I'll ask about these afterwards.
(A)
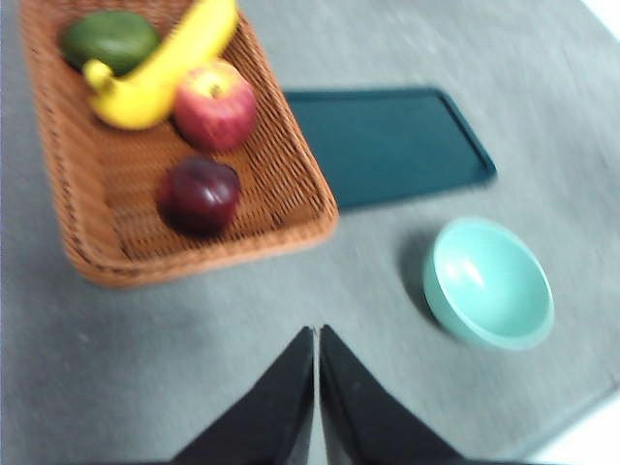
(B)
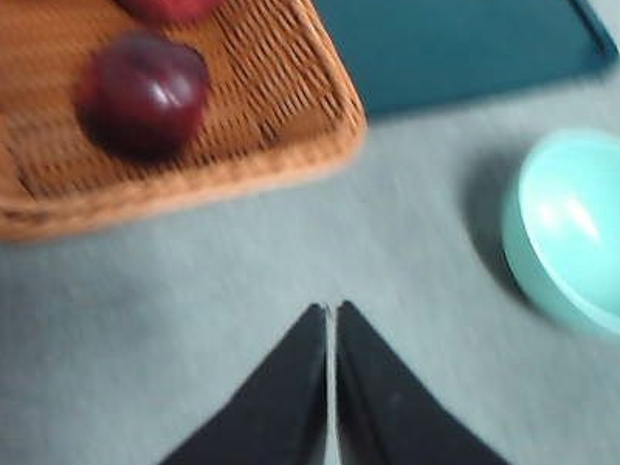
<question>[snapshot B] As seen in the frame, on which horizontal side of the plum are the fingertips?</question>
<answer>Right</answer>
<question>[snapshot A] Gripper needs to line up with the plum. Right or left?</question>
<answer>Left</answer>
